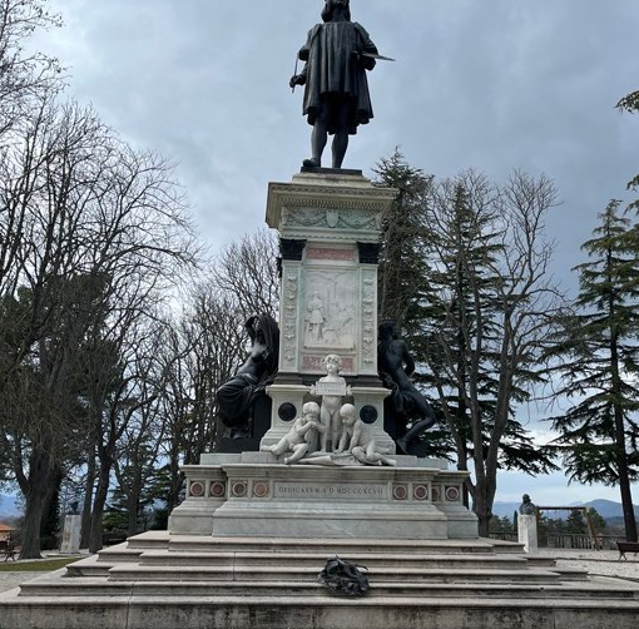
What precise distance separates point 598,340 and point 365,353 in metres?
28.0

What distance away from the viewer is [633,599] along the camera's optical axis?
8535mm

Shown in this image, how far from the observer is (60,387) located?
24250mm

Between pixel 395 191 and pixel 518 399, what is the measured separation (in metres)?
23.5

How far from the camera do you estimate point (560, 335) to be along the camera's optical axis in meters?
28.9

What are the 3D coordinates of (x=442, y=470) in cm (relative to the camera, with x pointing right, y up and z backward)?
(191, -242, -1141)

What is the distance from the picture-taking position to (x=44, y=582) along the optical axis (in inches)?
329

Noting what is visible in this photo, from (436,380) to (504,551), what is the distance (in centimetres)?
2104

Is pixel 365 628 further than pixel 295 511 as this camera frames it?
No

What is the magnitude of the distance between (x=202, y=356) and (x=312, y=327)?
20.7 meters

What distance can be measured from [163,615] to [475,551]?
4455 mm

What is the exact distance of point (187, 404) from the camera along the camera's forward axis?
32.3 meters

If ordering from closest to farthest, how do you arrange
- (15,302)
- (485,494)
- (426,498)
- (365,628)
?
1. (365,628)
2. (426,498)
3. (15,302)
4. (485,494)

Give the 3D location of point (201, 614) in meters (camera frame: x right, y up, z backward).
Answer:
(-1.22, -3.08, -7.61)

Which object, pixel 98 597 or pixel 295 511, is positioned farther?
pixel 295 511

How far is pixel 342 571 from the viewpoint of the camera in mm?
8296

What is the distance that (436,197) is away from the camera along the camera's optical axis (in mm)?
29889

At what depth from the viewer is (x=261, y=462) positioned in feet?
36.3

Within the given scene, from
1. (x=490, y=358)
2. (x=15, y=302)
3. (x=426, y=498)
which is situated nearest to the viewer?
(x=426, y=498)

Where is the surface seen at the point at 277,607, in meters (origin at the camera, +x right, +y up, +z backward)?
(-0.44, -3.04, -7.68)

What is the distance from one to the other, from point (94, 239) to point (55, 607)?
15.9 metres

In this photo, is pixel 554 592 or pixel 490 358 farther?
pixel 490 358

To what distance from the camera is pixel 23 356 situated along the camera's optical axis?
19813mm
